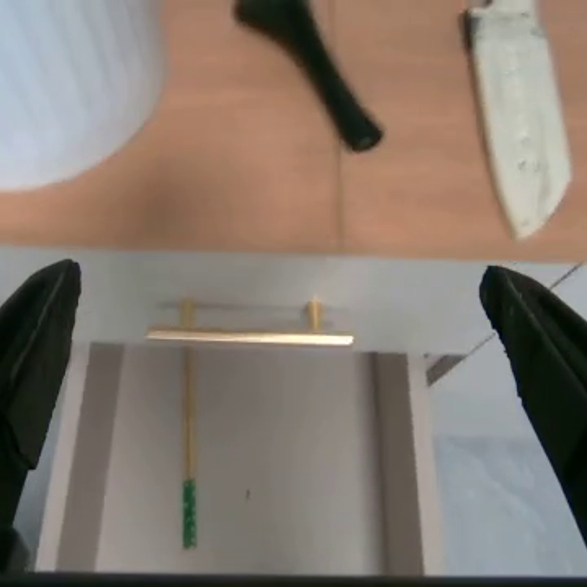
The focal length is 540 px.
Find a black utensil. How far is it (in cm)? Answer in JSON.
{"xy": [297, 31], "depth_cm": 33.6}
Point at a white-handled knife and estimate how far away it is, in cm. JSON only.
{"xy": [517, 92], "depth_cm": 32.5}
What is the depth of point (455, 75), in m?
0.350
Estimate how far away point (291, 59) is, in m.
0.357
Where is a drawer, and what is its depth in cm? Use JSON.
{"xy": [318, 506], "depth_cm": 61.1}
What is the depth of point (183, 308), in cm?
42.7
